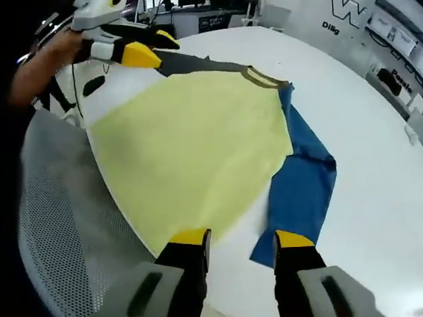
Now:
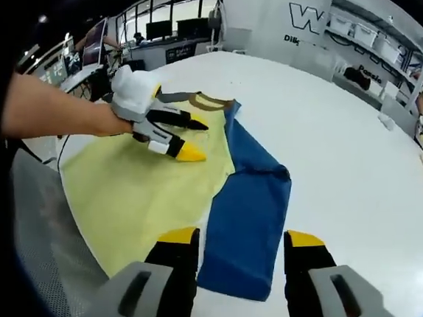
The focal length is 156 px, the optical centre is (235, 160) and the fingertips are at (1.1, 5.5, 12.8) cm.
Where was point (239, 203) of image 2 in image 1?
[295, 184]
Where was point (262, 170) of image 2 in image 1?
[315, 157]
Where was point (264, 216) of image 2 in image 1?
[313, 200]
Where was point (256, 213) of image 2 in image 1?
[308, 196]
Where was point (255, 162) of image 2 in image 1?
[310, 148]
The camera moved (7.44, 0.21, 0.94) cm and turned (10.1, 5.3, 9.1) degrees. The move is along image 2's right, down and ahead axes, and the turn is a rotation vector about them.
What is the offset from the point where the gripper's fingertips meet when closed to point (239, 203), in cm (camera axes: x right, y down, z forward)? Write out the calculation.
Match in image 1: (295, 184)
Lens distortion: too large to triangulate
Depth by eye ~ 21.8 cm
Right of the camera ~ 0.5 cm
Down from the camera ~ 6.2 cm
Offset = (right, down, depth) - fingertips = (0.5, 6.2, 21.8) - (1.1, 5.5, 12.8) = (-0.6, 0.7, 9.0) cm
Would closing now pinch that exact spot? no
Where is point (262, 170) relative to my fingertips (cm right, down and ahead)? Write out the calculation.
Match in image 1: (315, 157)
Lens distortion: too large to triangulate
Depth by eye ~ 25.4 cm
Right of the camera = (x - centre x) * depth / focal length = (262 - 235) * 25.4 / 156 = 4.4 cm
Down from the camera = (y - centre y) * depth / focal length = (170 - 160) * 25.4 / 156 = 1.6 cm
Offset = (right, down, depth) - fingertips = (4.4, 1.6, 25.4) - (1.1, 5.5, 12.8) = (3.3, -3.9, 12.6) cm
Would closing now pinch that exact spot? no
